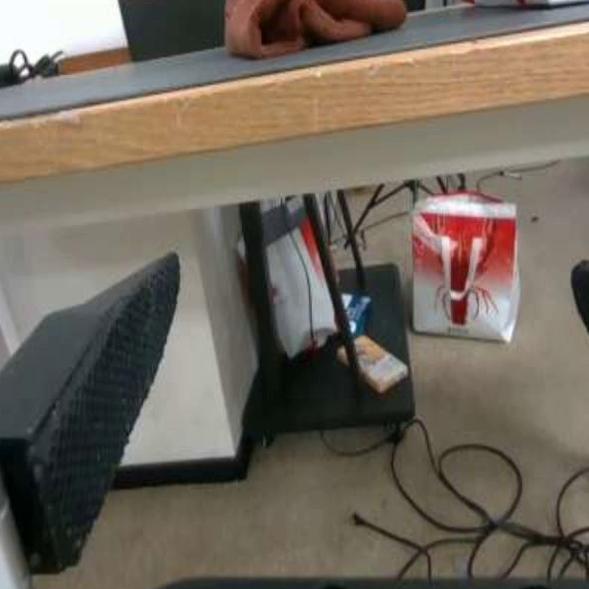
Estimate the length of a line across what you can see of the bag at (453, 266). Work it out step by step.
Physical size ≈ 28.9 cm
Endpoints: (413, 266), (517, 266)
Size in the image = 517 - 413 = 104 px
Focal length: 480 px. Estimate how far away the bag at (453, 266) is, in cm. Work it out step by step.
Distance = focal length * physical size / size in the image = 480 * 28.9 / 104 = 133.4 cm
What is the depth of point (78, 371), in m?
0.084
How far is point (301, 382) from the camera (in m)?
1.218
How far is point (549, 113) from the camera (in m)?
0.249
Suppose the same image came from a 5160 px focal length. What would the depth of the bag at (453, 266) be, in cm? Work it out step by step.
Distance = focal length * physical size / size in the image = 5160 * 28.9 / 104 = 1433.9 cm
